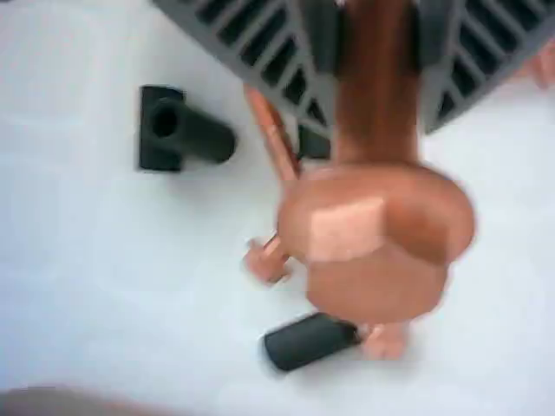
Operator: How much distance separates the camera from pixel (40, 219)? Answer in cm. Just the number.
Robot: 26.8
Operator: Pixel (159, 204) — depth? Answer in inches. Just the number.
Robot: 11.2
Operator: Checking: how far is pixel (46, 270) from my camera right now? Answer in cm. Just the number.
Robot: 27.1
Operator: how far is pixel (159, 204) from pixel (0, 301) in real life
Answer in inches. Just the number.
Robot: 4.8
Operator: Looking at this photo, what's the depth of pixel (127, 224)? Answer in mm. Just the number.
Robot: 282
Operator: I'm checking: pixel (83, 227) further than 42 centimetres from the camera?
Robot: nope
